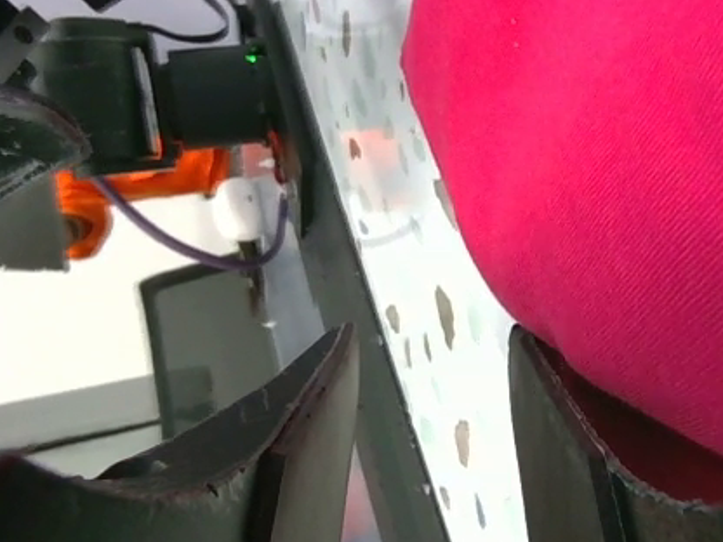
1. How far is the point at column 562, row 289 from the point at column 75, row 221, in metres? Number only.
1.421
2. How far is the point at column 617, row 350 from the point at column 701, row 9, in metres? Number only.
0.050
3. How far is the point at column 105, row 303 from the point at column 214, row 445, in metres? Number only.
2.189
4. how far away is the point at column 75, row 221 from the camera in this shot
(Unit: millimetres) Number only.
1401
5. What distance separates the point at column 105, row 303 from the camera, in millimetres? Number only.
2143
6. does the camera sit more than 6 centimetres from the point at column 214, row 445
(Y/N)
Y
